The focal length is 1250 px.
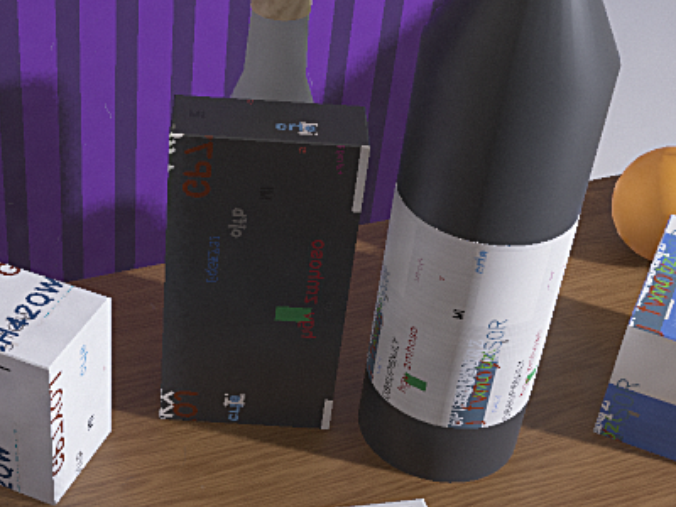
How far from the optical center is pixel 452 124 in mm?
554

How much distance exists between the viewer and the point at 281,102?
2.001ft

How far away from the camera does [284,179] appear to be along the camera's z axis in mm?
594

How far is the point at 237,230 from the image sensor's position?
60.9 cm

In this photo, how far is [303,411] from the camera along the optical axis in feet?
2.238

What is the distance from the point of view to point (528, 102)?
1.759ft

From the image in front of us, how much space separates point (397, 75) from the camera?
1131 millimetres

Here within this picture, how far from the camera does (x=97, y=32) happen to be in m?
0.969

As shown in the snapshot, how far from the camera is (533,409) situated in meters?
0.725
